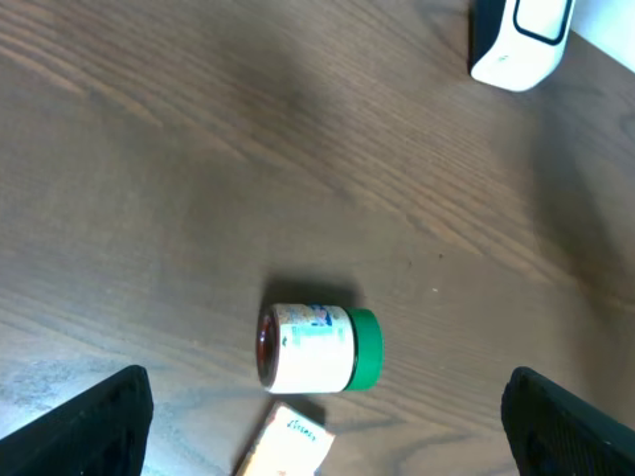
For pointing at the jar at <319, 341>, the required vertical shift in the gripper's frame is down.
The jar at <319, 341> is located 21.7 centimeters from the end effector's fingertips.
